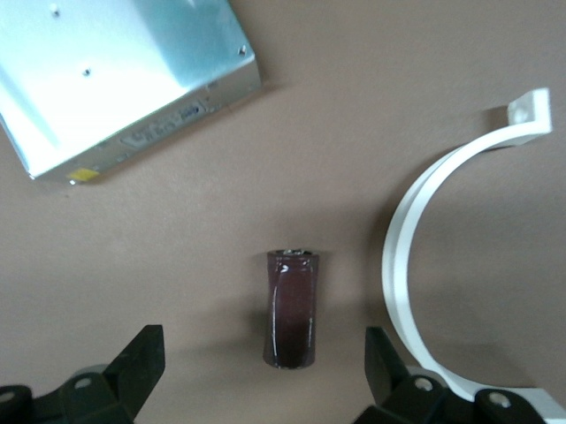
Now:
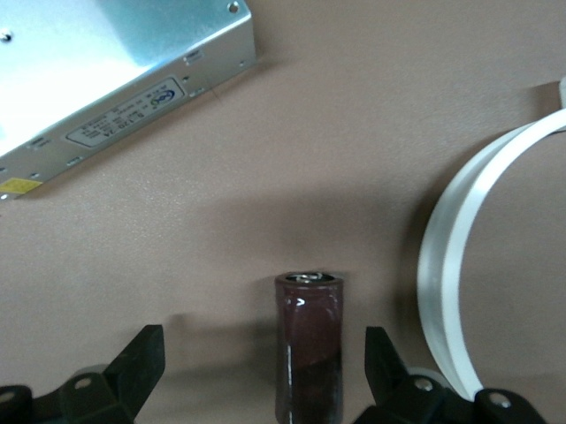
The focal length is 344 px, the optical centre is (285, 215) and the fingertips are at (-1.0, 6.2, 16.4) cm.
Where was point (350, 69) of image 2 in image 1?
[335, 92]
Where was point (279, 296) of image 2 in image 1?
[269, 265]
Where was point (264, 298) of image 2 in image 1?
[260, 268]
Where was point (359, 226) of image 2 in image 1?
[337, 216]
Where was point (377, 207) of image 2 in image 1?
[352, 202]
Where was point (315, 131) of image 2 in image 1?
[305, 140]
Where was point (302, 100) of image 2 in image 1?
[296, 115]
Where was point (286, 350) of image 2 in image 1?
[272, 306]
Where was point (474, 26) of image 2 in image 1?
[438, 59]
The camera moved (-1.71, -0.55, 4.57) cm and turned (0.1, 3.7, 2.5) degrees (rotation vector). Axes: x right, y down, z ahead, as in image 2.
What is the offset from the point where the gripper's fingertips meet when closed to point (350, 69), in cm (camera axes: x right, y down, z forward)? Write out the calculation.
In image 1: (335, 92)
Lens distortion: small
Corrected for the turn = (335, 92) rotated by (-0.1, -3.7, -2.5) degrees = (307, 92)
Parallax in x = 307 - 350 = -43 px
Pixels from centre = 307 - 285 = 22 px
Depth = (focal length * move right - pixels from centre * move ahead) / parallax = (344 * (-1.71) - 22 * 4.57) / (-43) = (-588.24 - 100.54) / (-43) = -688.78 / (-43) = 16.0 cm
Right of the camera = (x - centre x) * depth / focal length = (350 - 285) * 16.0 / 344 = 3.0 cm
Down from the camera = (y - centre y) * depth / focal length = (69 - 215) * 16.0 / 344 = -6.8 cm
From the fingertips = (right, down, depth) - fingertips = (3.0, -6.8, 16.0) - (-1.0, 6.2, 16.4) = (4.0, -13.0, -0.4) cm
Between the fingers? no
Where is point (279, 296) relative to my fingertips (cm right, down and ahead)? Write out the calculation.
In image 1: (269, 265)
Lens distortion: small
Corrected for the turn = (269, 265) rotated by (-0.1, -3.7, -2.5) degrees = (249, 267)
Parallax in x = 249 - 279 = -30 px
Pixels from centre = 249 - 285 = -36 px
Depth = (focal length * move right - pixels from centre * move ahead) / parallax = (344 * (-1.71) - (-36) * 4.57) / (-30) = (-588.24 - (-164.52)) / (-30) = -423.72 / (-30) = 14.1 cm
Right of the camera = (x - centre x) * depth / focal length = (279 - 285) * 14.1 / 344 = -0.2 cm
Down from the camera = (y - centre y) * depth / focal length = (296 - 215) * 14.1 / 344 = 3.3 cm
From the fingertips = (right, down, depth) - fingertips = (-0.2, 3.3, 14.1) - (-1.0, 6.2, 16.4) = (0.8, -2.9, -2.3) cm
Between the fingers? no
